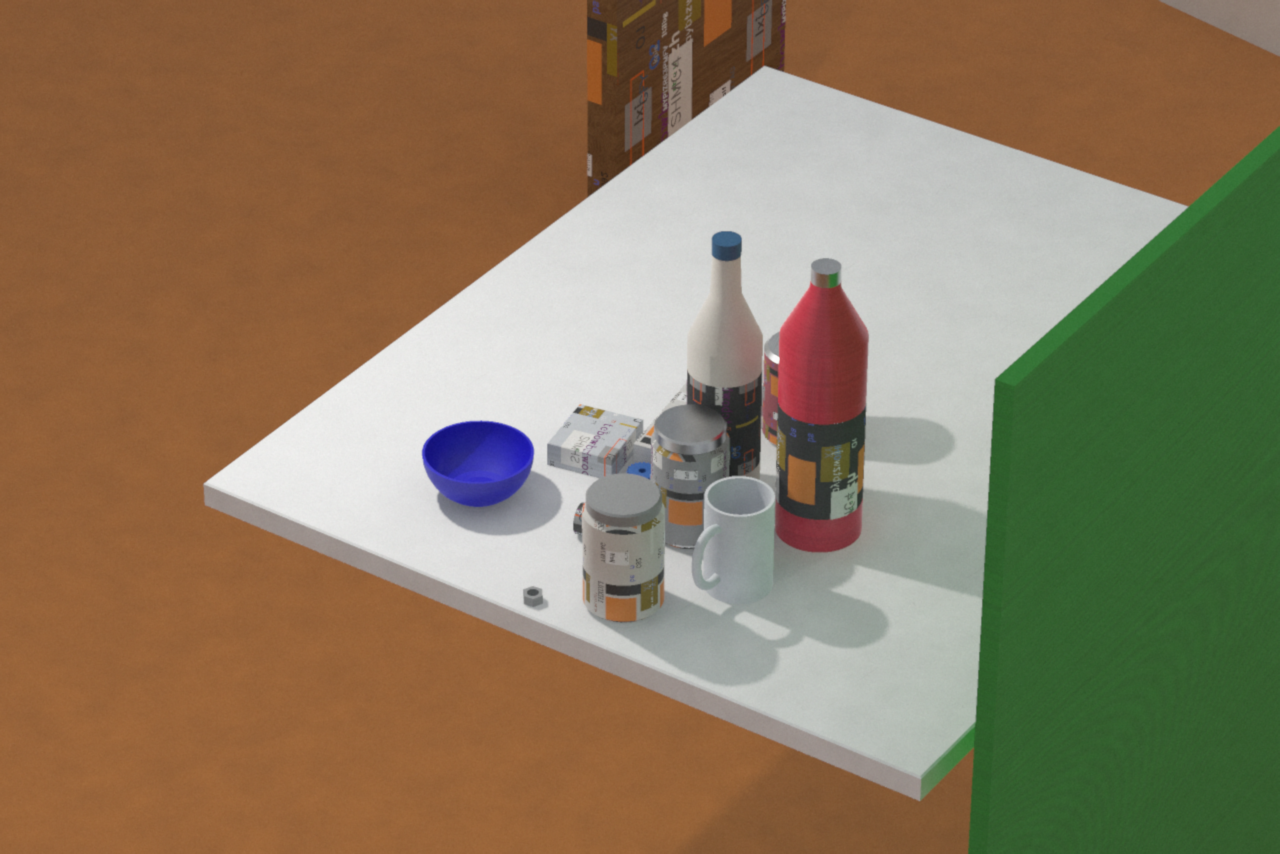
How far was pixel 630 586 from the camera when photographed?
4400 millimetres

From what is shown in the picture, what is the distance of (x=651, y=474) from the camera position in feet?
14.82

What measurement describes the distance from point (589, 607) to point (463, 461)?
282 mm

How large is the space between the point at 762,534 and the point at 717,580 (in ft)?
0.22

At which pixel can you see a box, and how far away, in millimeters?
[594, 442], 4643 millimeters

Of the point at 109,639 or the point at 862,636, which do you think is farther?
the point at 109,639

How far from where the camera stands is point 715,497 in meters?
4.45

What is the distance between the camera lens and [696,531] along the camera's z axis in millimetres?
4516

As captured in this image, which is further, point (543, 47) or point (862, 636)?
point (543, 47)

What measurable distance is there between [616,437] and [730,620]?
0.992 feet

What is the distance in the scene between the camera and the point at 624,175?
514.4cm

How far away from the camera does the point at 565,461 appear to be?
4645mm

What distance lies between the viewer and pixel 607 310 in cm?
490.6

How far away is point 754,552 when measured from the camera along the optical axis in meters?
4.43

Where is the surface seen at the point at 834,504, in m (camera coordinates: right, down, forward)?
(0.194, 0.077, 4.500)

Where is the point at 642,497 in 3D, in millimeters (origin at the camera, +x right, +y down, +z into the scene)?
(2, 68, 4383)

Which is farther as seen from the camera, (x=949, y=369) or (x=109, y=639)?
(x=109, y=639)

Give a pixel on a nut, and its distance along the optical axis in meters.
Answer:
(532,596), 4.450 meters

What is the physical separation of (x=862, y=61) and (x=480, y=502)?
2.80 m
